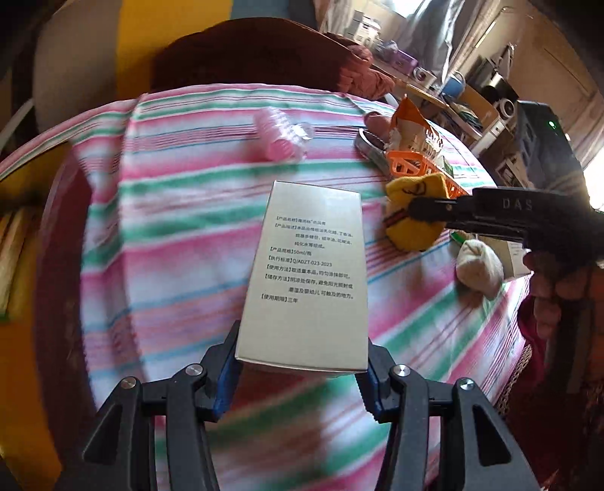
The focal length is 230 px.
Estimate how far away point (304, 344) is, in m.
0.081
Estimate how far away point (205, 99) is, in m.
0.233
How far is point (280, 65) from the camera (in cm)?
39.8
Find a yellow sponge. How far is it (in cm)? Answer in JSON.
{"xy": [410, 234], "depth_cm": 18.6}
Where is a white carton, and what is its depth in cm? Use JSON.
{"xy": [305, 311], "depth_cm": 8.8}
